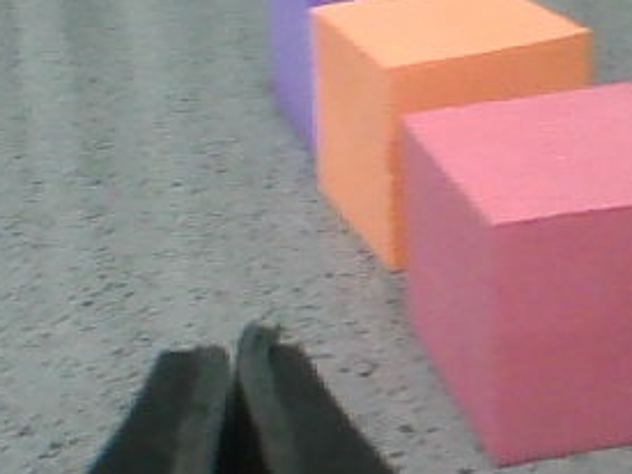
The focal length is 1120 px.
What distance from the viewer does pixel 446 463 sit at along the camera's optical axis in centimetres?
24.6

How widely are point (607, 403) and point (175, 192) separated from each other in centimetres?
17.1

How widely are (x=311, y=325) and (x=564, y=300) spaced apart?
0.270 feet

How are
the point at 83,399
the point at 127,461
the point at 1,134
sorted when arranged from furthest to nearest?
1. the point at 1,134
2. the point at 83,399
3. the point at 127,461

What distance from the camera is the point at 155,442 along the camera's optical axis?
9.6cm

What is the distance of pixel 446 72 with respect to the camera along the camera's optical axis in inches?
11.58

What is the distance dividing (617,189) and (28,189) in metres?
0.21

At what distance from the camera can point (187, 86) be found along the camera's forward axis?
45.5 centimetres

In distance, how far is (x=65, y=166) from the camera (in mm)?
391

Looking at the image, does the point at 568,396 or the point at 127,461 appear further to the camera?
the point at 568,396

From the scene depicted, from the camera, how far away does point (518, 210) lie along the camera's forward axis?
0.22m

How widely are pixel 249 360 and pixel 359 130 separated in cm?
20.9

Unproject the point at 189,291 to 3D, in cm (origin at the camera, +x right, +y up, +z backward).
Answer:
(-3.5, -1.5, -31.2)

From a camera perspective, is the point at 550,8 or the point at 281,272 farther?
the point at 550,8

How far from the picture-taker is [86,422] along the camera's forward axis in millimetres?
262

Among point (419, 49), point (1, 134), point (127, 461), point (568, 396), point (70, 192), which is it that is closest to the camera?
point (127, 461)

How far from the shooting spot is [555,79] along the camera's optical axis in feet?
1.00

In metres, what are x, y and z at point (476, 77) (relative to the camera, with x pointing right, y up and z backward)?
(0.042, 0.042, -0.297)

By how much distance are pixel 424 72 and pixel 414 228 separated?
4.6 cm

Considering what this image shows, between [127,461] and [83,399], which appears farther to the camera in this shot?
[83,399]

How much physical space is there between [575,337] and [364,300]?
0.08m

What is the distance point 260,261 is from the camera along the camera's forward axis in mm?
326

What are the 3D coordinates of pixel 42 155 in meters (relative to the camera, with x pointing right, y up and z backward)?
(-0.099, 0.029, -0.399)
